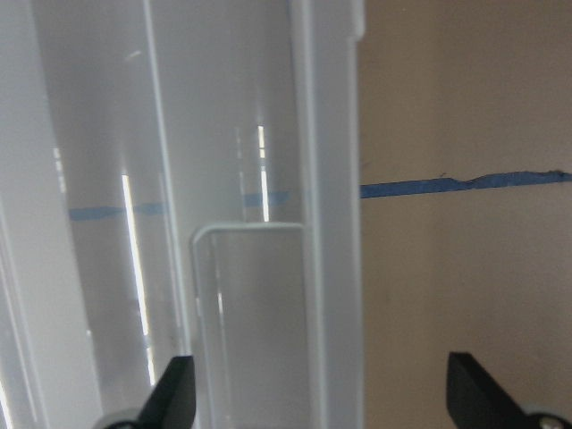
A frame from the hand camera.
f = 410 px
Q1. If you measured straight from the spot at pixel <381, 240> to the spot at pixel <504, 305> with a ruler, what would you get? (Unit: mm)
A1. approximately 109 millimetres

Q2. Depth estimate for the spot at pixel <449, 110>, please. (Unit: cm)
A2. approximately 29.2 centimetres

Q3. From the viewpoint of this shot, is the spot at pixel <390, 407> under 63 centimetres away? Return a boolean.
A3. true

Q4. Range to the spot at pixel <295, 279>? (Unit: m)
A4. approximately 0.329 metres

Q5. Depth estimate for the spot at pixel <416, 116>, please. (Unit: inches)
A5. approximately 11.6 inches

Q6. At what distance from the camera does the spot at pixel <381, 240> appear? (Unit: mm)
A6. approximately 318 millimetres

